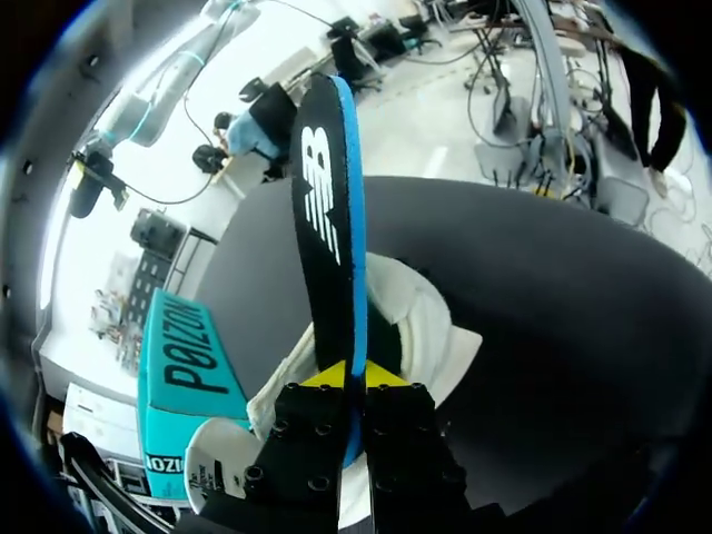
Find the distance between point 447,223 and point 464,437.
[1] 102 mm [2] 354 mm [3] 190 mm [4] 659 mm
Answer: [3]
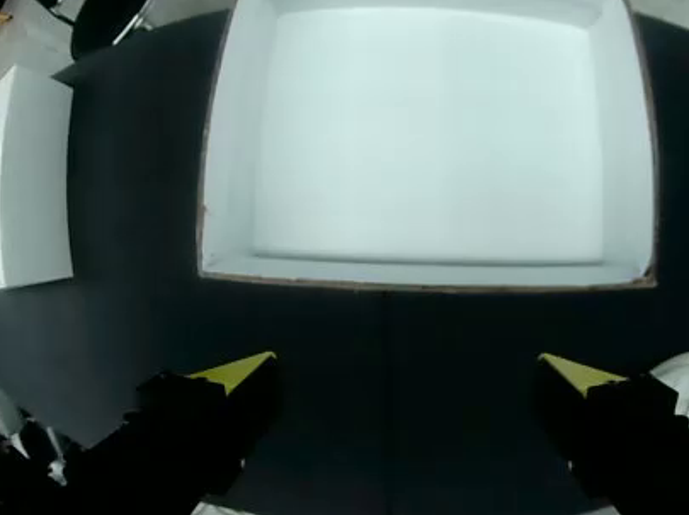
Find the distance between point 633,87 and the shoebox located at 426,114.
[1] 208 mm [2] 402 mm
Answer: [1]
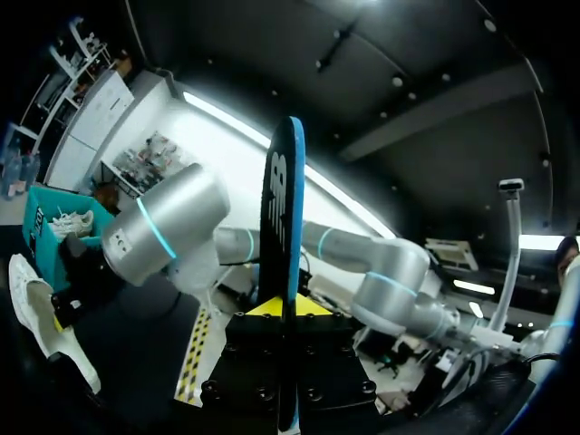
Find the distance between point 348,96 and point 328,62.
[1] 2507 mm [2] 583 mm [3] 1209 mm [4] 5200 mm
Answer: [2]
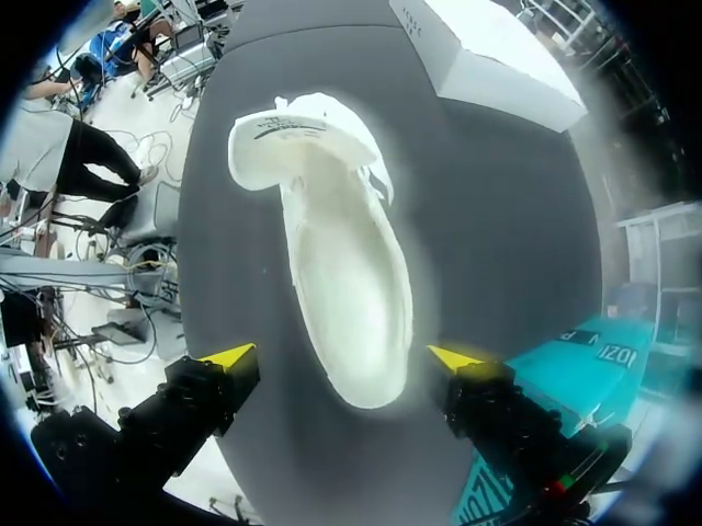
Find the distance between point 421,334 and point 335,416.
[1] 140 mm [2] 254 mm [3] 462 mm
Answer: [1]
